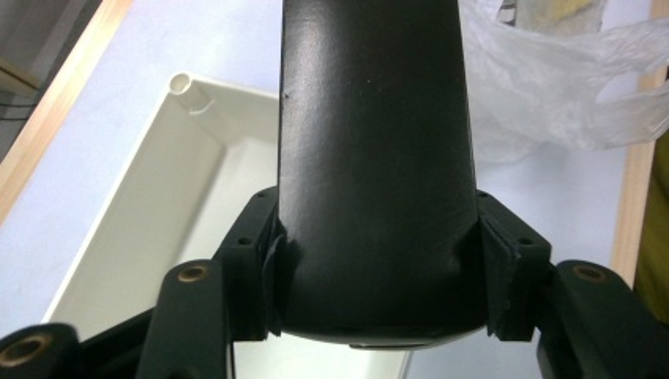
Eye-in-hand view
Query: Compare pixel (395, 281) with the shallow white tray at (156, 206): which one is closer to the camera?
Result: Pixel (395, 281) is in front.
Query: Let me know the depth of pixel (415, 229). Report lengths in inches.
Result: Looks like 3 inches.
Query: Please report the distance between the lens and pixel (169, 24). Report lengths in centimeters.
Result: The depth is 37 centimeters.
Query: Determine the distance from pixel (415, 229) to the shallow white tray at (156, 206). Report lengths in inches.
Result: 9 inches
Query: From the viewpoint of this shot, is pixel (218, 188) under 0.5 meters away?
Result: Yes
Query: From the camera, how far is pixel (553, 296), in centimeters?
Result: It's about 7 centimeters away.
